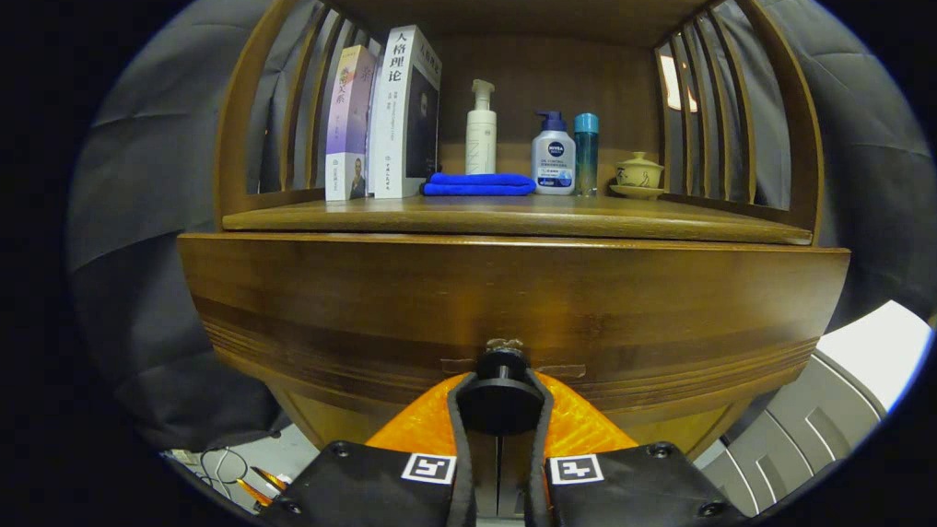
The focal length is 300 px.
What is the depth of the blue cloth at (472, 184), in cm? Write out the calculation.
Real span ≈ 13.1 cm
Endpoints: (425, 184), (534, 184)
Span in the image = 534 - 425 = 109 px
Distance from the camera = focal length * real span / span in the image = 300 * 13.1 / 109 = 36.1 cm
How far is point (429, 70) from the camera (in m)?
0.34
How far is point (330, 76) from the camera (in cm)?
28.6
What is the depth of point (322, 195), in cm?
33.3
